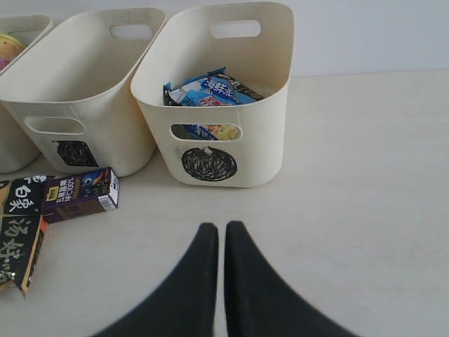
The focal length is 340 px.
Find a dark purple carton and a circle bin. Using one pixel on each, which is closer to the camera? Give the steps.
Dark purple carton: pixel (88, 193), depth ≈ 43.4 cm
Circle bin: pixel (66, 91), depth ≈ 54.3 cm
Comparison: 43.4 < 54.3
Closer: dark purple carton
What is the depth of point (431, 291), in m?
0.328
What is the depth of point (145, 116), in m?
0.381
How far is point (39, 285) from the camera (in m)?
0.389
